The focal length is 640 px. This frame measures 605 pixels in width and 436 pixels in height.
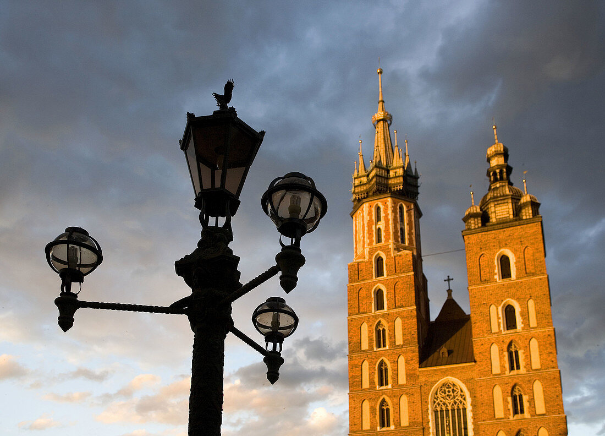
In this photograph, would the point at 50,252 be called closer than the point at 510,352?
Yes

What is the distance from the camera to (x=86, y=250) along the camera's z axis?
18.9ft

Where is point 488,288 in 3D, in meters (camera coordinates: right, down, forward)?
(10.83, 4.09, 37.56)

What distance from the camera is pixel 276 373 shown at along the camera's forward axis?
23.2 ft

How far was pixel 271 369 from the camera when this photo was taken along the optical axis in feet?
23.3

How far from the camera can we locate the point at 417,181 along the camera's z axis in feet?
150

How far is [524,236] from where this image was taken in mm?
38094

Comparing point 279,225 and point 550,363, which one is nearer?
point 279,225

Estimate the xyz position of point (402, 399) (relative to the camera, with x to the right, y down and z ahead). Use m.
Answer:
(5.57, 10.11, 35.91)

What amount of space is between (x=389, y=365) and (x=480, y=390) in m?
5.21

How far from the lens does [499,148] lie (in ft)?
149

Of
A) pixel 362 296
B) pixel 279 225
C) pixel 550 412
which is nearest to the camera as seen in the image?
pixel 279 225

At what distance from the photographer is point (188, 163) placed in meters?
5.56

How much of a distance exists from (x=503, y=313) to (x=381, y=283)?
7335mm

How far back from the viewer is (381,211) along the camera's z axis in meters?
42.3

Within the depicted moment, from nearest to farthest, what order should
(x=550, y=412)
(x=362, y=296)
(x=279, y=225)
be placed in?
1. (x=279, y=225)
2. (x=550, y=412)
3. (x=362, y=296)

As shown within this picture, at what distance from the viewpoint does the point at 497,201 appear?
40.9 metres

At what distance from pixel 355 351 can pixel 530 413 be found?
10111 millimetres

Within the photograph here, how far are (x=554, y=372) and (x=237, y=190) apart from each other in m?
32.5

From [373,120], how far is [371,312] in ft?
58.6

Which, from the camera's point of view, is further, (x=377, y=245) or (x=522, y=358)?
(x=377, y=245)

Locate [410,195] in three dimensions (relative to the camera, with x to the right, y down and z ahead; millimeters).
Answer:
(7425, -1530, 44219)

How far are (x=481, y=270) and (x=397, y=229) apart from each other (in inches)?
236
